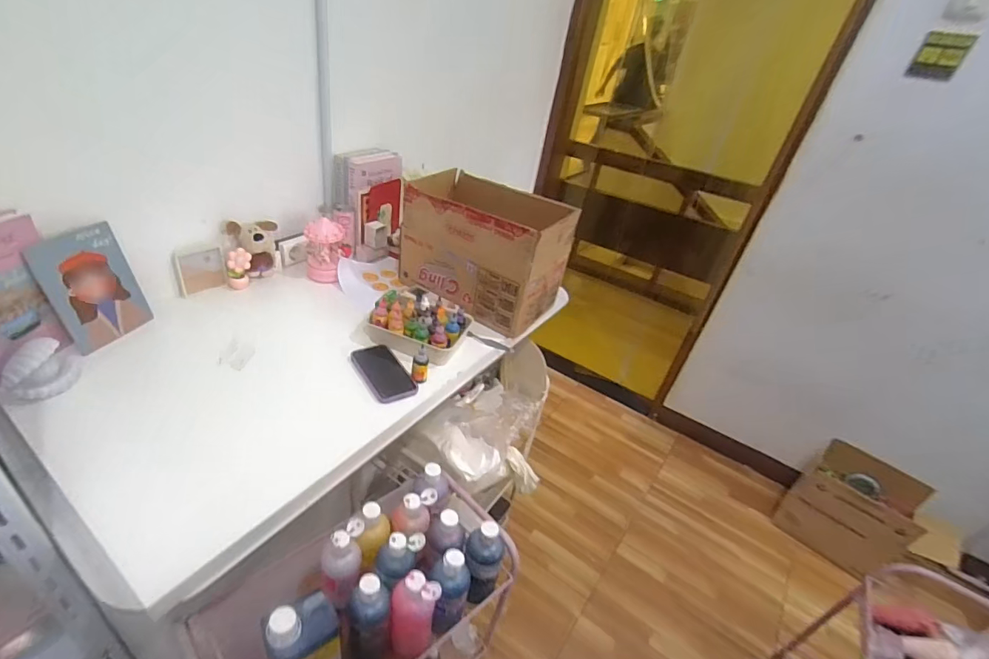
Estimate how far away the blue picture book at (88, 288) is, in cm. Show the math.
Edges: (60, 233), (114, 341)
True span ≈ 22.2 cm
Apparent span = √((114 - 60)² + (341 - 233)²) = 121 px
Focal length ≈ 470 px
Distance = focal length × true span / apparent span = 470 × 22.2 / 121 = 86.2 cm
